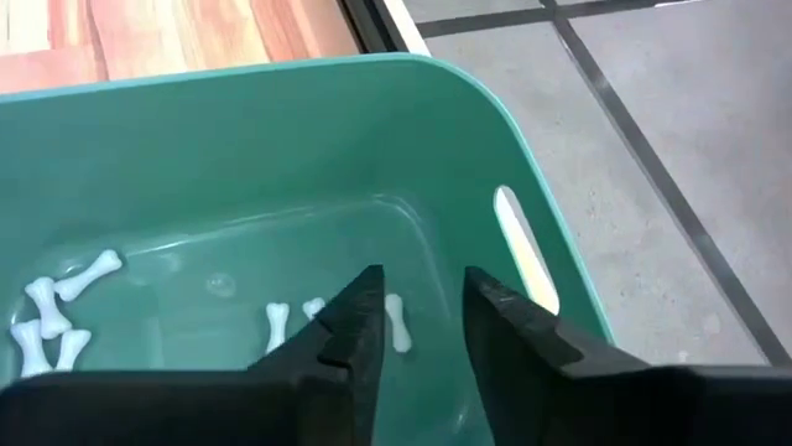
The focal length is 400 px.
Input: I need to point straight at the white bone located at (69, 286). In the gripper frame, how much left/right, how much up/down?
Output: left: 14cm, down: 3cm
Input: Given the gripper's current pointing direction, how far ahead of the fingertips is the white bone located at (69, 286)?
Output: 5cm
